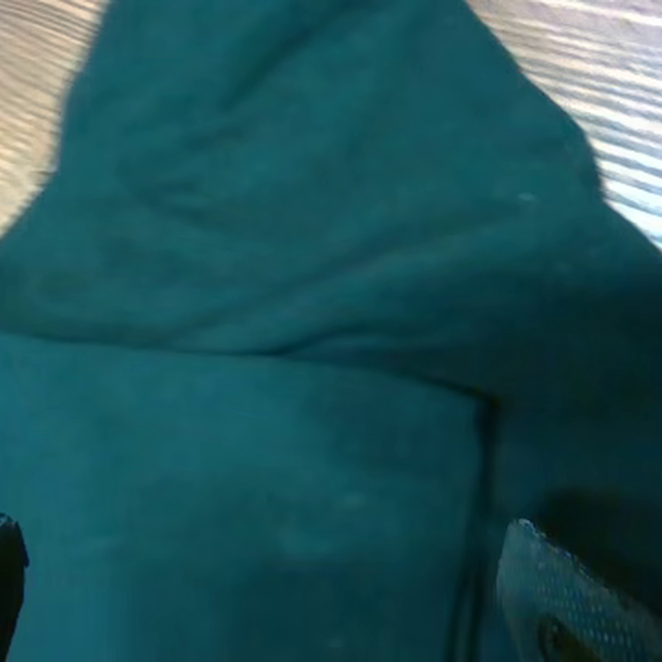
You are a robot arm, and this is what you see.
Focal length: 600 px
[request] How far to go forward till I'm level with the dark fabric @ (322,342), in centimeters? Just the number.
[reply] 7.0
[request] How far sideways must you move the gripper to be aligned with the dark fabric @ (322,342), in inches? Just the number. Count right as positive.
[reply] +0.6
